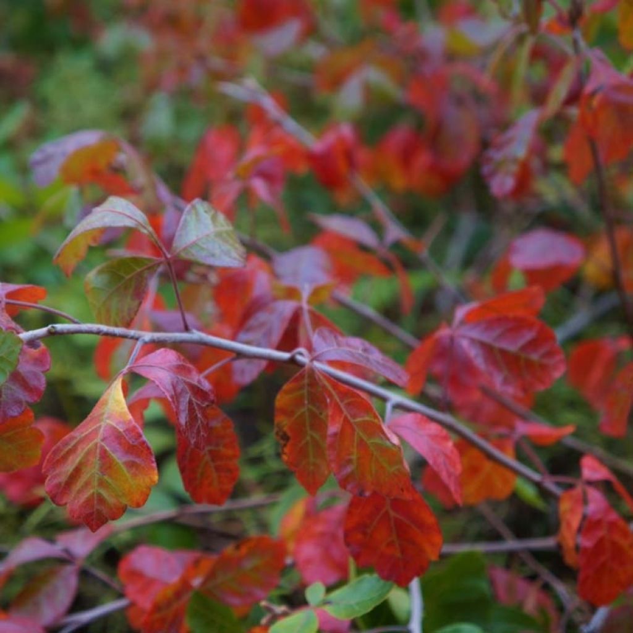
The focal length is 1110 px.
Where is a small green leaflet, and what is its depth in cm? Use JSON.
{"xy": [358, 597], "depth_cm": 30.9}
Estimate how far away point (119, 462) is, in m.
0.27
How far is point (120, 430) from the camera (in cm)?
26.8
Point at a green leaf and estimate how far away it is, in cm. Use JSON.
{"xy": [97, 227], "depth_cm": 28.6}
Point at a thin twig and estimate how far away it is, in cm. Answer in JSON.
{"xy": [300, 361], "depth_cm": 29.6}
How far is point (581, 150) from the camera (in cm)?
39.8
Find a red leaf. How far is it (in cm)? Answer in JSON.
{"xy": [102, 463], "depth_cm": 26.7}
